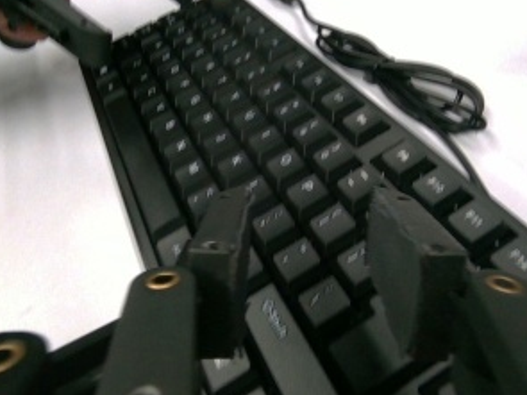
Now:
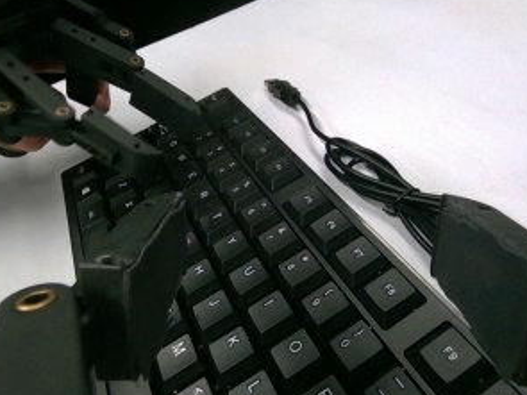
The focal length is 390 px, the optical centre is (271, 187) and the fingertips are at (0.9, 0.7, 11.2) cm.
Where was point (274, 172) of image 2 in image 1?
[271, 46]
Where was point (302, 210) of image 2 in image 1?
[294, 71]
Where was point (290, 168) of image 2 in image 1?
[285, 43]
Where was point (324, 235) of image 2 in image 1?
[311, 87]
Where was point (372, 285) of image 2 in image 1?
[348, 117]
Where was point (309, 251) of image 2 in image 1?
[299, 101]
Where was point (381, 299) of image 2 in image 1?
[355, 127]
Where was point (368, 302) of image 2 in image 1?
[345, 131]
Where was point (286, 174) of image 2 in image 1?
[282, 47]
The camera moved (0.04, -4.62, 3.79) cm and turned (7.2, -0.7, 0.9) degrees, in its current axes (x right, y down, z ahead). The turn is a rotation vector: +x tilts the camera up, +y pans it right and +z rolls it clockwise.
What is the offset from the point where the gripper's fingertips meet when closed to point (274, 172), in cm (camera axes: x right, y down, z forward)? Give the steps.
Match in image 1: (271, 46)
Lens distortion: small
Corrected for the turn = (271, 46) rotated by (-7.2, 0.7, -0.9) degrees = (274, 99)
Parallax in y = 99 - 172 = -73 px
Pixels from centre = 99 - 187 = -88 px
Depth = (focal length × move down - pixels from centre × move ahead) / parallax = (390 × (-4.62) - (-88) × 3.79) / (-73) = (-1801.8 - (-333.52)) / (-73) = -1468.28 / (-73) = 20.1 cm
Right of the camera = (x - centre x) × depth / focal length = (274 - 271) × 20.1 / 390 = 0.2 cm
Down from the camera = (y - centre y) × depth / focal length = (172 - 187) × 20.1 / 390 = -0.8 cm
Offset = (right, down, depth) - fingertips = (0.2, -0.8, 20.1) - (0.9, 0.7, 11.2) = (-0.7, -1.5, 8.9) cm
Between the fingers? no
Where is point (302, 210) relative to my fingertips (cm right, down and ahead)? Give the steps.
Match in image 1: (294, 71)
Lens distortion: small
Corrected for the turn = (294, 71) rotated by (-7.2, 0.7, -0.9) degrees = (297, 122)
Parallax in y = 122 - 210 = -88 px
Pixels from centre = 122 - 187 = -65 px
Depth = (focal length × move down - pixels from centre × move ahead) / parallax = (390 × (-4.62) - (-65) × 3.79) / (-88) = (-1801.8 - (-246.35)) / (-88) = -1555.45 / (-88) = 17.7 cm
Right of the camera = (x - centre x) × depth / focal length = (302 - 271) × 17.7 / 390 = 1.4 cm
Down from the camera = (y - centre y) × depth / focal length = (210 - 187) × 17.7 / 390 = 1.0 cm
Offset = (right, down, depth) - fingertips = (1.4, 1.0, 17.7) - (0.9, 0.7, 11.2) = (0.5, 0.3, 6.5) cm
Between the fingers? no
